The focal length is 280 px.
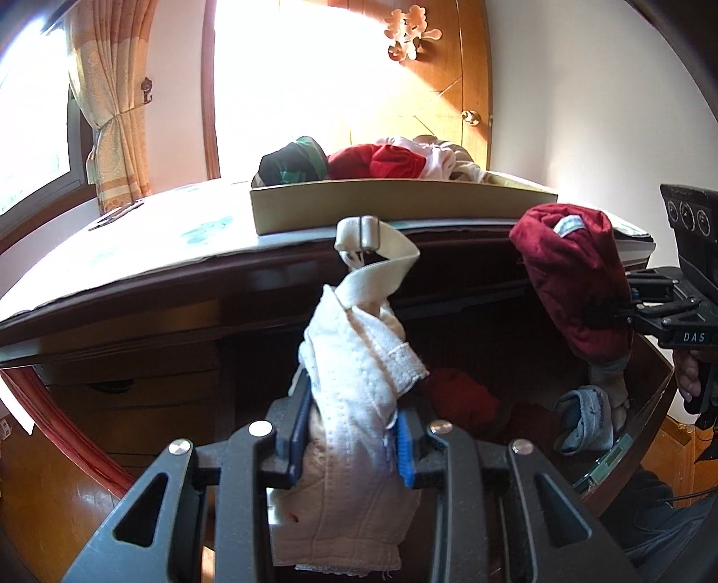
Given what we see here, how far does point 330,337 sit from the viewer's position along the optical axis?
0.356 ft

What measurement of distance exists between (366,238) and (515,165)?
3.692 ft

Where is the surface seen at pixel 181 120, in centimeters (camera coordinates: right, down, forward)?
(-69.9, -76.2, 76.2)

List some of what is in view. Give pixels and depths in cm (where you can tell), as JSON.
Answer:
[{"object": "dark red underwear", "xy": [569, 278], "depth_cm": 12.6}, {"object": "open drawer", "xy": [646, 430]}, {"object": "cream bra", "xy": [359, 389], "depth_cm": 9.2}]

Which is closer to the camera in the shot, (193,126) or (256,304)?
(256,304)

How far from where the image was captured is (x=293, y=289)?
15.5 centimetres

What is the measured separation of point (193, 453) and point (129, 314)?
113mm

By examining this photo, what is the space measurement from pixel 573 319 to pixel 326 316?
165mm

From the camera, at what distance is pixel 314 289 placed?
0.159 m

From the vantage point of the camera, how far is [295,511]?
0.230 feet

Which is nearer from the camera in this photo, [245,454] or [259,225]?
[245,454]

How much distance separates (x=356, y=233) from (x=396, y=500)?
11.7cm

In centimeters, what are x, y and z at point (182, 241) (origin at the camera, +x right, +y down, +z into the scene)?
(-12.7, -4.9, 17.4)

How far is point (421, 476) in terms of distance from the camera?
0.066 m

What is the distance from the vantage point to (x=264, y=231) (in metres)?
0.170

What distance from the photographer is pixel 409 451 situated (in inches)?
2.89

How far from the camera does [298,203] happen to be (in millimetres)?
166

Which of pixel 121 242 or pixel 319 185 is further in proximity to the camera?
pixel 121 242
